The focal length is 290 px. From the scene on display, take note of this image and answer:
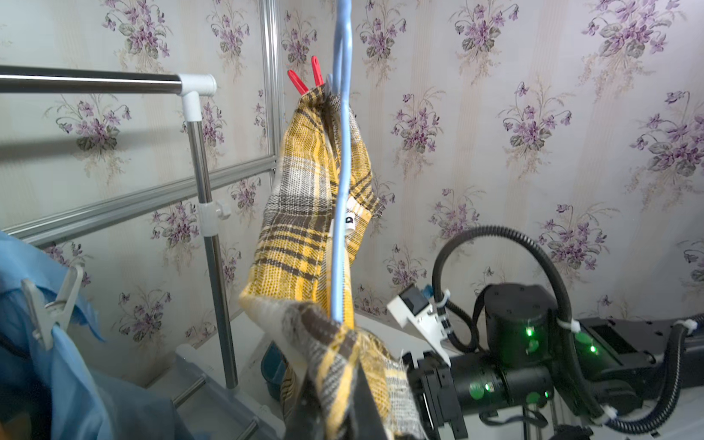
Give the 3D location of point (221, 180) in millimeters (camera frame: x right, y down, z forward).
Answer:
(-321, -92, 686)

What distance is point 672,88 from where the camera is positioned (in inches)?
19.71

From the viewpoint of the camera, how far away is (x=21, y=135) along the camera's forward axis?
399 millimetres

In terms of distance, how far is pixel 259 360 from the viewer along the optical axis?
693 mm

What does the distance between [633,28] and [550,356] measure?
54.1 centimetres

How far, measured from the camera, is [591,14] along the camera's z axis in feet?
1.673

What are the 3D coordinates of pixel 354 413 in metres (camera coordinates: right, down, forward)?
(0.000, 0.042, 0.070)

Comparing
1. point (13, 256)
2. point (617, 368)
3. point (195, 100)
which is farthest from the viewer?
point (195, 100)

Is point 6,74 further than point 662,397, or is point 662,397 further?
point 662,397

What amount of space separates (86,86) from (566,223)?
81.3cm

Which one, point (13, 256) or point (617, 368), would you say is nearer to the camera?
point (13, 256)

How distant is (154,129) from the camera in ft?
1.856

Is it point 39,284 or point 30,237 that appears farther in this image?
point 30,237

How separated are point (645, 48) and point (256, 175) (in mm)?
859

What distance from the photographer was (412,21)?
62.8 centimetres

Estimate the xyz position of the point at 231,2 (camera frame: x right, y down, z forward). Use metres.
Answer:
(-0.291, -0.490, 0.655)

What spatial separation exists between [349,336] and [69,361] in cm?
22.4

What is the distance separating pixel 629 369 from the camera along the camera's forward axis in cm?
30.4

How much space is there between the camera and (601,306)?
0.654m

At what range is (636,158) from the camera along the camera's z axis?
54.9cm

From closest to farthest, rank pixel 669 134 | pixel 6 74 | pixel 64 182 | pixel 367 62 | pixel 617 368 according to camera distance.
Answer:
pixel 6 74 → pixel 617 368 → pixel 64 182 → pixel 669 134 → pixel 367 62

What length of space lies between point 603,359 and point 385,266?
22.34 inches

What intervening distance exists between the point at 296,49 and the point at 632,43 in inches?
27.27
